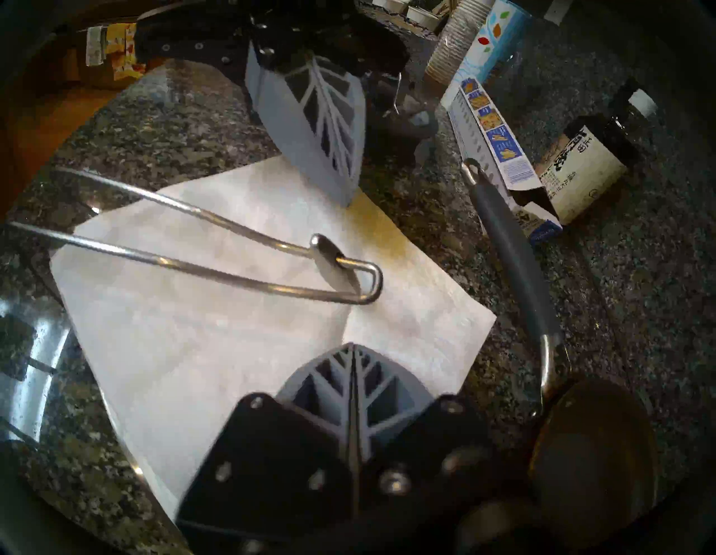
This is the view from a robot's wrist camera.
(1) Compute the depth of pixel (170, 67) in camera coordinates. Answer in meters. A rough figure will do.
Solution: Roughly 0.29 m.
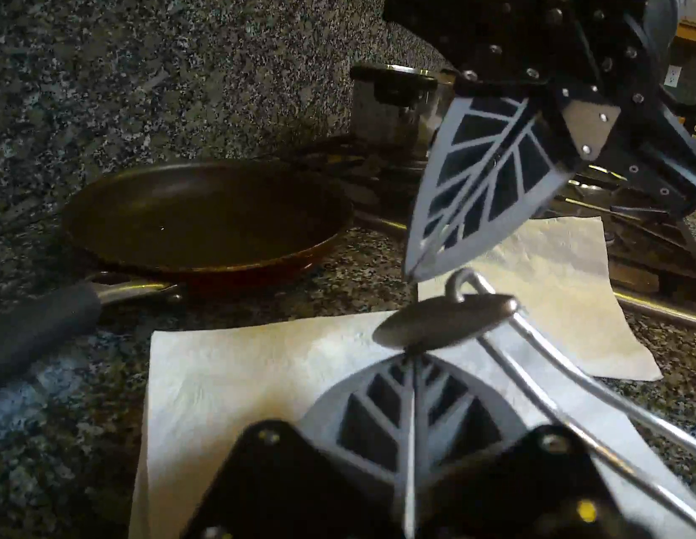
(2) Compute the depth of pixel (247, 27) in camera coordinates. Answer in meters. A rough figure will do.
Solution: Roughly 0.45 m.
